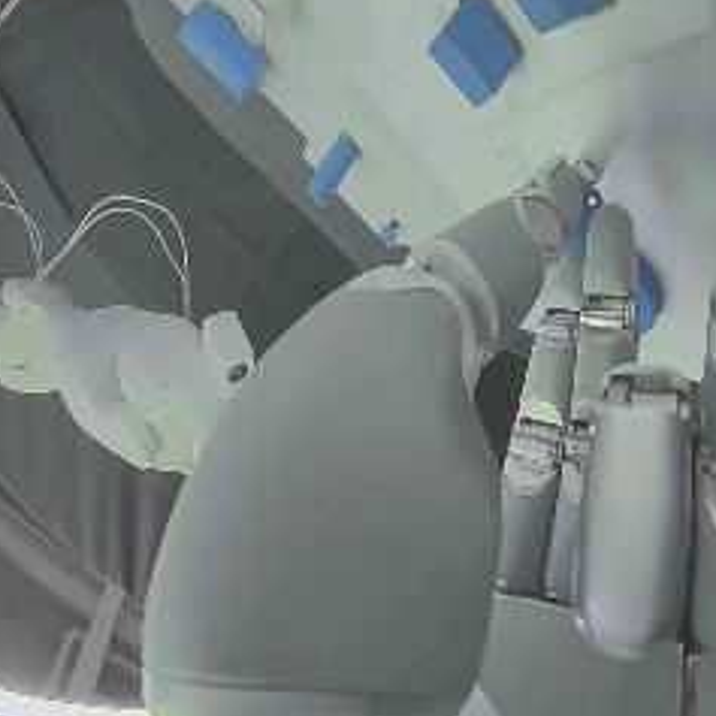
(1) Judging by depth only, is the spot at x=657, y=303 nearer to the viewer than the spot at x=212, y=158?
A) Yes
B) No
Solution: A
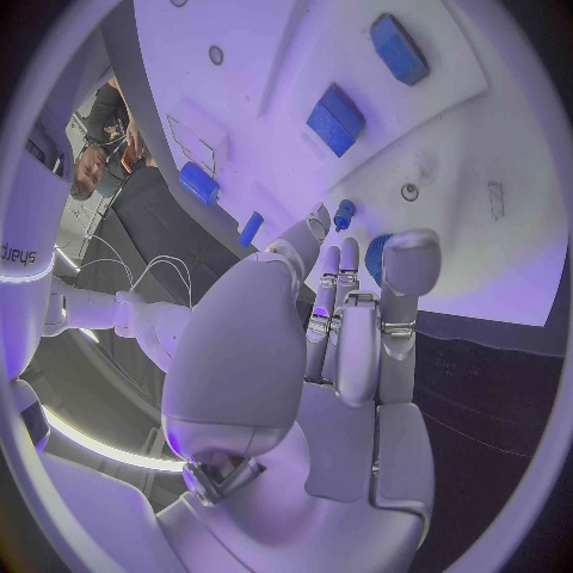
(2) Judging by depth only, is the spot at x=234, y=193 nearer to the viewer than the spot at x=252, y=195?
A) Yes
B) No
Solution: B
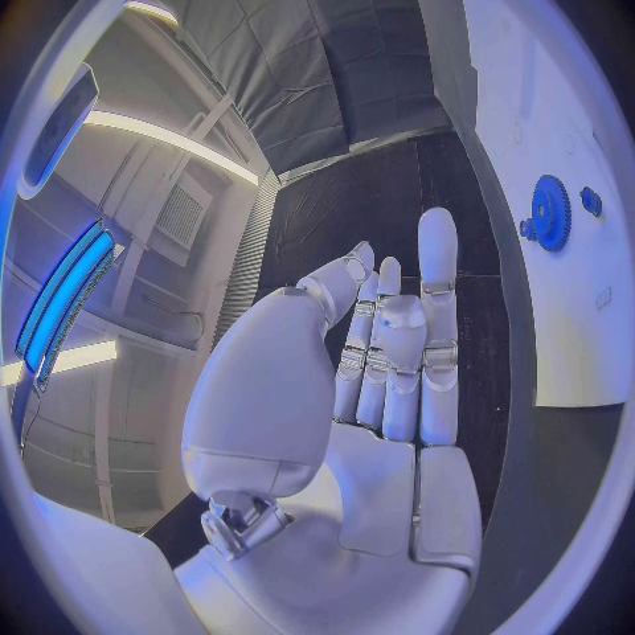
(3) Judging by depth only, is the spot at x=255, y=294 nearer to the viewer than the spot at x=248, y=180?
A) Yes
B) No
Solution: A
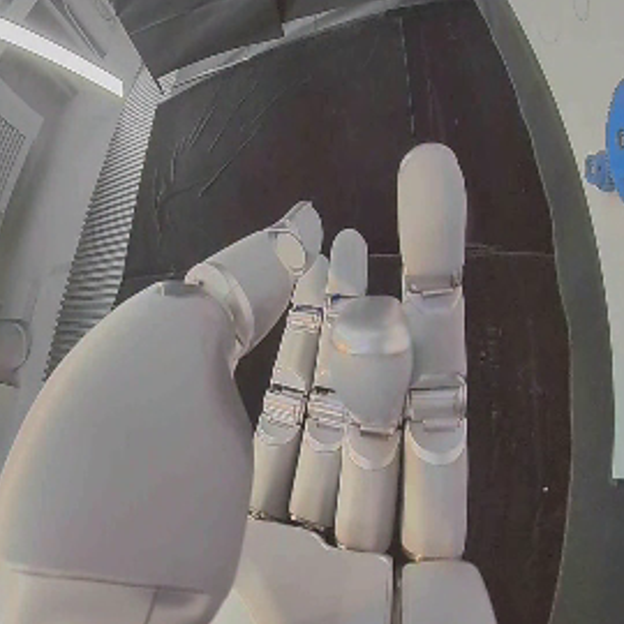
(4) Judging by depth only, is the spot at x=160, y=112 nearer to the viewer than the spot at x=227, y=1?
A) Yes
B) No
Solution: B
